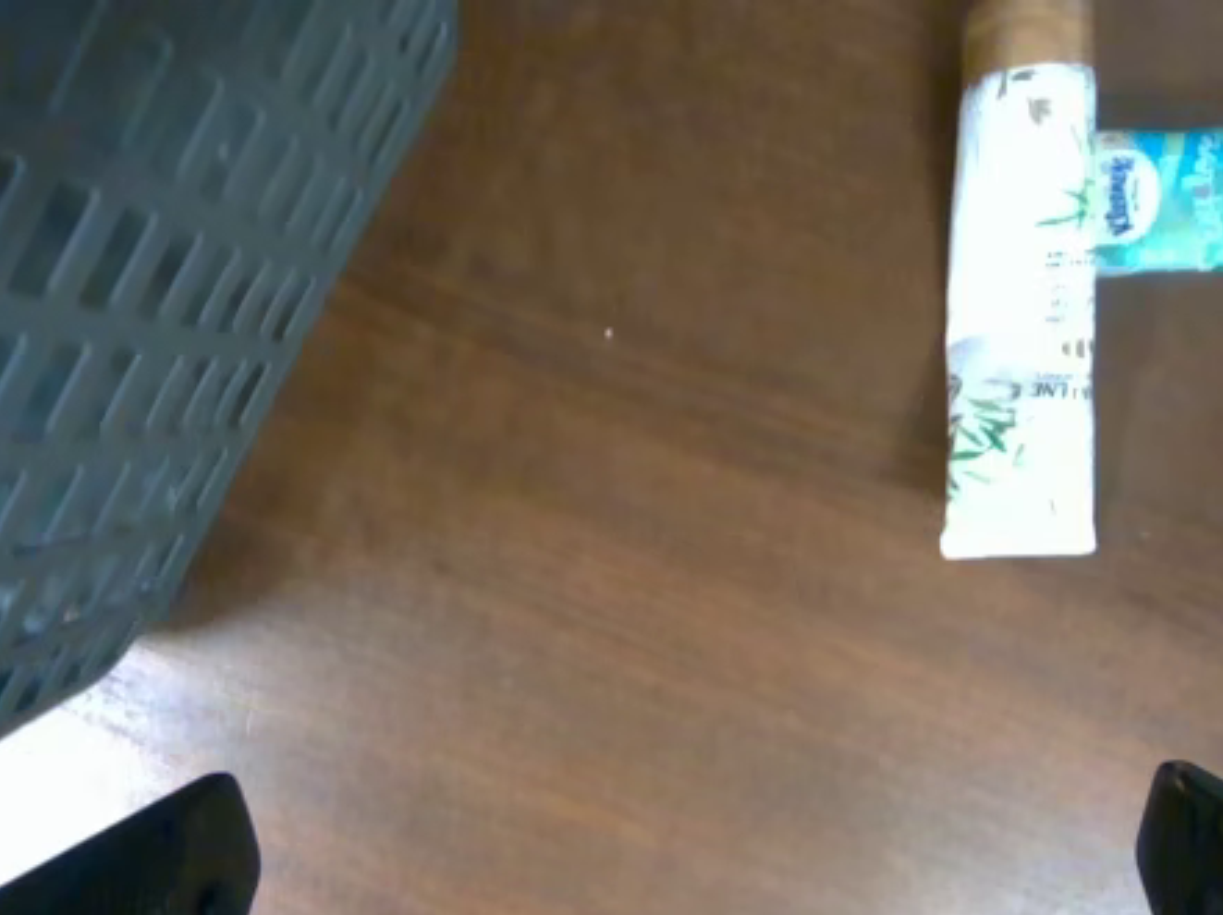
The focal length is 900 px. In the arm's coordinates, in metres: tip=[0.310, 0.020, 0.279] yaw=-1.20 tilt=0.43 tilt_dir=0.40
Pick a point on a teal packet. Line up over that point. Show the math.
Teal packet: pixel (1191, 184)
Going straight down, the gripper lands at: (712, 563)
Offset right in the picture ≈ 0.181 m
Offset up in the picture ≈ 0.150 m
Picture right, in the arm's axes = (cos(yaw), sin(yaw)) = (cos(-1.20), sin(-1.20)) = (0.362, -0.932)
Picture up, in the arm's axes = (-sin(yaw), cos(yaw)) = (0.932, 0.362)
Move = offset right · picture right + offset up · picture up = 0.181 · (0.362, -0.932) + 0.150 · (0.932, 0.362) = (0.205, -0.114) m
New position = tip + move = (0.310, 0.020) + (0.205, -0.114) = (0.515, -0.094) m
Distance to move = √(0.205² + (-0.114)²) = 0.235 m
Already lined up (within 0.02 m)? 0.235 ≥ 0.02, so no
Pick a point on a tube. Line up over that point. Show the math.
Tube: pixel (1024, 234)
Going straight down, the gripper lands at: (712, 563)
Offset right in the picture ≈ 0.114 m
Offset up in the picture ≈ 0.127 m
Picture right, in the arm's axes = (cos(yaw), sin(yaw)) = (cos(-1.20), sin(-1.20)) = (0.362, -0.932)
Picture up, in the arm's axes = (-sin(yaw), cos(yaw)) = (0.932, 0.362)
Move = offset right · picture right + offset up · picture up = 0.114 · (0.362, -0.932) + 0.127 · (0.932, 0.362) = (0.160, -0.060) m
New position = tip + move = (0.310, 0.020) + (0.160, -0.060) = (0.470, -0.040) m
Distance to move = √(0.160² + (-0.060)²) = 0.171 m
Already lined up (within 0.02 m)? 0.171 ≥ 0.02, so no
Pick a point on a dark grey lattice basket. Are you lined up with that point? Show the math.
Dark grey lattice basket: pixel (106, 164)
Going straight down, the gripper lands at: (712, 563)
Offset right in the picture ≈ -0.135 m
Offset up in the picture ≈ 0.105 m
Picture right, in the arm's axes = (cos(yaw), sin(yaw)) = (cos(-1.20), sin(-1.20)) = (0.362, -0.932)
Picture up, in the arm's axes = (-sin(yaw), cos(yaw)) = (0.932, 0.362)
Move = offset right · picture right + offset up · picture up = -0.135 · (0.362, -0.932) + 0.105 · (0.932, 0.362) = (0.049, 0.164) m
New position = tip + move = (0.310, 0.020) + (0.049, 0.164) = (0.359, 0.184) m
Distance to move = √(0.049² + 0.164²) = 0.171 m
Lined up (within 0.02 m)? 0.171 ≥ 0.02, so no
